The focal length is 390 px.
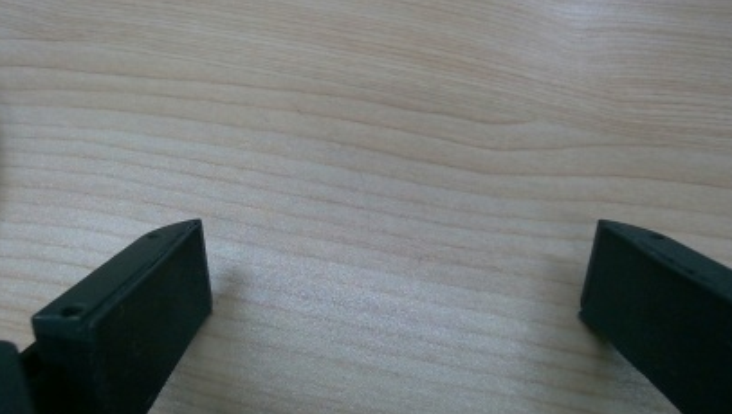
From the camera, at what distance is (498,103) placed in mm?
125

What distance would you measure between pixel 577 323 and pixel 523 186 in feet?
0.126

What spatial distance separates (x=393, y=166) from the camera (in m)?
0.114

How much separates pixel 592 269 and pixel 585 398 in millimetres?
30

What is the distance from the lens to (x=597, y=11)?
0.145 metres

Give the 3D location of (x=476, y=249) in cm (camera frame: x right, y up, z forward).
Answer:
(2.9, -1.1, 10.3)

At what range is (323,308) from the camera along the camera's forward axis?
96mm

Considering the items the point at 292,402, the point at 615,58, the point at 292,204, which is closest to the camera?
the point at 292,402

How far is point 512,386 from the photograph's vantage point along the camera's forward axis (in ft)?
0.288

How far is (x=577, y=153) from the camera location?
0.380 feet

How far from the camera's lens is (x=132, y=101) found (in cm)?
12.5

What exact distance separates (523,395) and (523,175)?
5.8 cm

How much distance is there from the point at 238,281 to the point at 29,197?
0.221ft

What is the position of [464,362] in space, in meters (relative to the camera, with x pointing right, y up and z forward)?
(0.023, -0.036, 0.090)

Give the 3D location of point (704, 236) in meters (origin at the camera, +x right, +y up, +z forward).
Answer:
(0.090, -0.008, 0.104)

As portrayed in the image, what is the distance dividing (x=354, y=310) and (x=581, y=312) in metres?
0.055

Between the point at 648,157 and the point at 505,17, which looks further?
the point at 505,17

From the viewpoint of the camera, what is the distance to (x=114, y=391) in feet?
0.184

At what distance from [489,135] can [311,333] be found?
77 mm

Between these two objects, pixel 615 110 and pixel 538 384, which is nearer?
pixel 538 384

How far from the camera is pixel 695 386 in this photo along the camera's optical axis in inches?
2.45

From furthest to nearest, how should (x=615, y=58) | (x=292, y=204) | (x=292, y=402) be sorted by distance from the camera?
(x=615, y=58)
(x=292, y=204)
(x=292, y=402)
